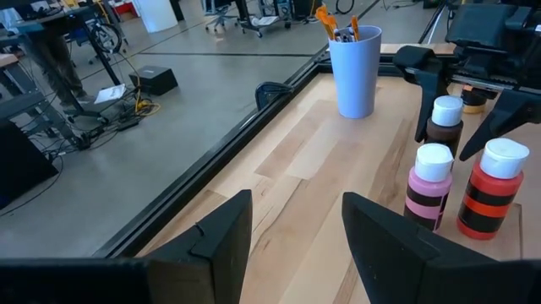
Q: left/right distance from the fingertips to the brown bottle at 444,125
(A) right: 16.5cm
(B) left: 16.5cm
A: (A)
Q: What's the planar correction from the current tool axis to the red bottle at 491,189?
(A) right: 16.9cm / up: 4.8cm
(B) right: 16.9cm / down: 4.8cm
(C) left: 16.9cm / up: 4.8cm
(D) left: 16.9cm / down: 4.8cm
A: (B)
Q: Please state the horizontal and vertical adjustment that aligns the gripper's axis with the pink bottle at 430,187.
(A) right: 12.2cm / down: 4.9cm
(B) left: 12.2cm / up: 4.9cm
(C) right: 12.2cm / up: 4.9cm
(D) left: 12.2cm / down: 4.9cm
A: (A)
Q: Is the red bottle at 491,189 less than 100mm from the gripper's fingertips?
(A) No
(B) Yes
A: (A)
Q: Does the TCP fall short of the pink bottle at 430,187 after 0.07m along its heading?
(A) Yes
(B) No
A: (A)
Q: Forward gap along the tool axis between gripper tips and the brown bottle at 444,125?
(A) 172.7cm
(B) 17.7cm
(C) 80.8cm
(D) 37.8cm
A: (B)
